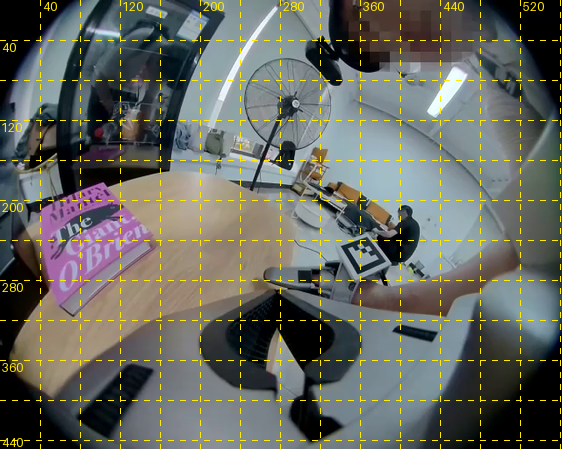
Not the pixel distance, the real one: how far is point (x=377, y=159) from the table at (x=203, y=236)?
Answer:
11.5 feet
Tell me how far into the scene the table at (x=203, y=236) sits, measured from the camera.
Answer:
0.8 feet
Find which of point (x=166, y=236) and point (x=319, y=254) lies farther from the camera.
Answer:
point (x=319, y=254)
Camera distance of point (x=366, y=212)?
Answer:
8.4 feet
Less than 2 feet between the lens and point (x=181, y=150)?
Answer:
no
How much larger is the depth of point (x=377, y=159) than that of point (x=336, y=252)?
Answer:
3.2 feet
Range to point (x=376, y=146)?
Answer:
7.5 feet
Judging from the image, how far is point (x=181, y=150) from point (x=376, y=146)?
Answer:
11.5 feet
